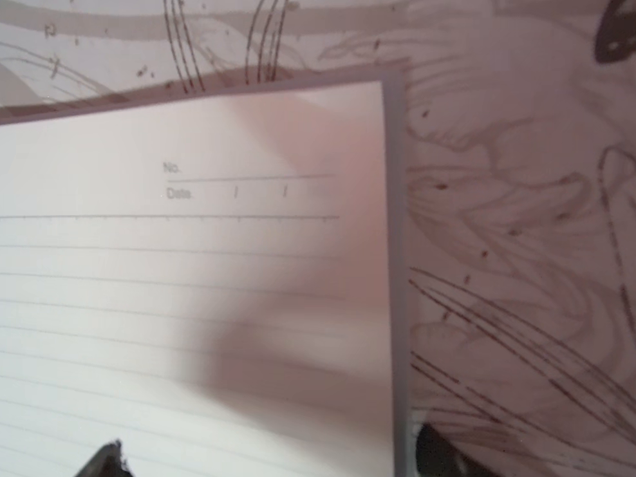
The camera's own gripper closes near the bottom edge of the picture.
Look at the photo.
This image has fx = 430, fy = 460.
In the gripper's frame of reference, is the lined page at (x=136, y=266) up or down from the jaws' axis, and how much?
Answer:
up 1.1 inches
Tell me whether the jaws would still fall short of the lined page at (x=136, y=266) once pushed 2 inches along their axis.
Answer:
no
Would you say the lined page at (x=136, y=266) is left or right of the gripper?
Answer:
left
